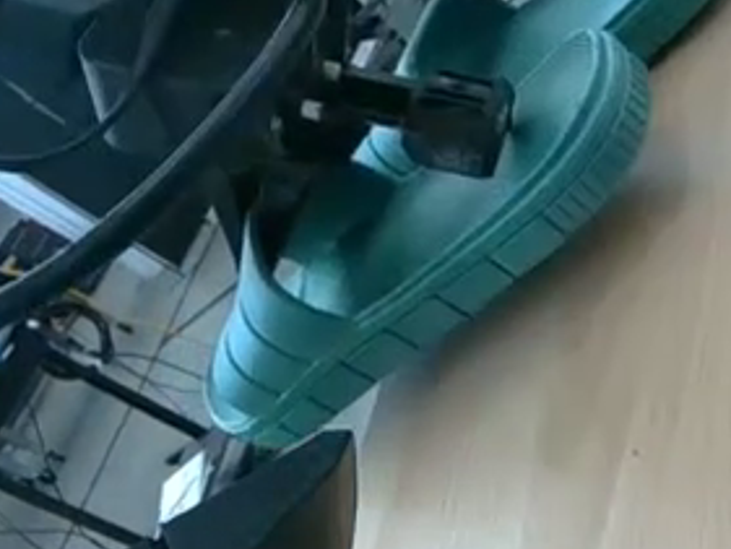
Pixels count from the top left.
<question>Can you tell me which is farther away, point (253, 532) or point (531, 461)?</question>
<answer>point (531, 461)</answer>
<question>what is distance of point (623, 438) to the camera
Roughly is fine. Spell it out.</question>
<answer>two hundred thirty-eight millimetres</answer>
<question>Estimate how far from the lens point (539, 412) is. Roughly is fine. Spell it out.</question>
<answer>two hundred eighty millimetres</answer>
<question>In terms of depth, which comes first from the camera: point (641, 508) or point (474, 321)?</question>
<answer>point (641, 508)</answer>
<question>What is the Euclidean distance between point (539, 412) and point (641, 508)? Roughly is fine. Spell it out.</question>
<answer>sixty-six millimetres</answer>
